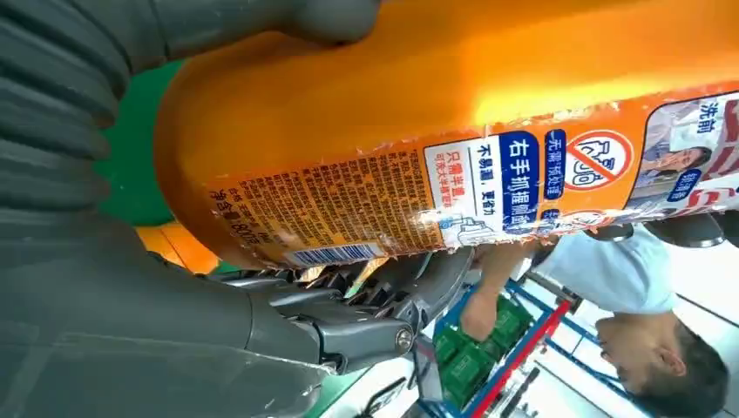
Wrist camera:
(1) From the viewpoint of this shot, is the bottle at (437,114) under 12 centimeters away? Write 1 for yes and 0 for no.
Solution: 1
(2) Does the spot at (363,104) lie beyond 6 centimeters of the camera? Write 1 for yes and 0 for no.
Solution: 1
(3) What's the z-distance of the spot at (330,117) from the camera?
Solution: 9.5 centimeters
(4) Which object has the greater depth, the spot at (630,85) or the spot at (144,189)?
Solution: the spot at (144,189)
